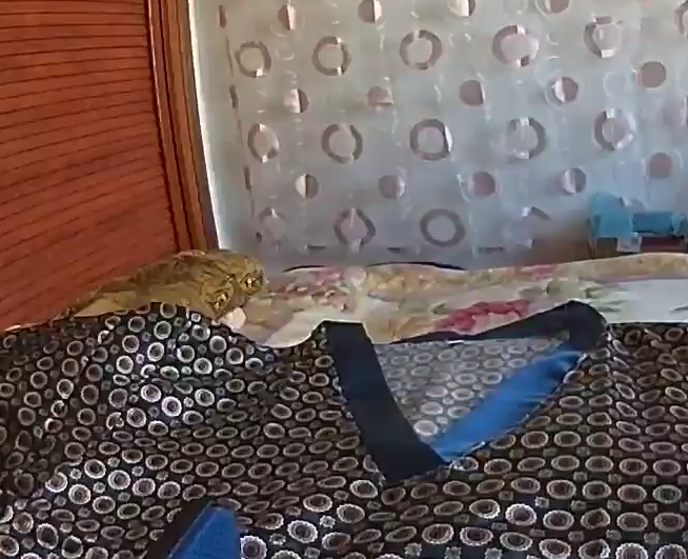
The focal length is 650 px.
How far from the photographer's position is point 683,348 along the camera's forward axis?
0.437 metres

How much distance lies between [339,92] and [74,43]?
1.214m

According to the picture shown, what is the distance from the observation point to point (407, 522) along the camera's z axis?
0.311 meters

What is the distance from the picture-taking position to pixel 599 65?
1958mm

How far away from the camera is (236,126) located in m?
2.420

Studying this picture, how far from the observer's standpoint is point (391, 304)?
4.572 ft

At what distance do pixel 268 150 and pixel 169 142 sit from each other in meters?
0.937

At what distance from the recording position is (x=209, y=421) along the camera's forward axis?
468mm

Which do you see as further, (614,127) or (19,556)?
(614,127)

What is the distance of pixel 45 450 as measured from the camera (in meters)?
0.413

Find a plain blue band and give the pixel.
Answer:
[477, 425]

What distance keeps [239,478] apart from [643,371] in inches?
11.04

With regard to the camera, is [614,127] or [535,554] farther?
[614,127]

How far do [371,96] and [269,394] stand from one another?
1.879m

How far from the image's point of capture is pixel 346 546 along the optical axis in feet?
0.997

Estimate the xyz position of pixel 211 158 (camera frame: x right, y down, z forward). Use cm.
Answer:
(-51.6, -45.9, 247.9)

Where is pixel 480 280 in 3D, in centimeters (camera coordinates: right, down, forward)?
(30.4, 0.2, 146.1)

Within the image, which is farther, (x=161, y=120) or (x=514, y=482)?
(x=161, y=120)
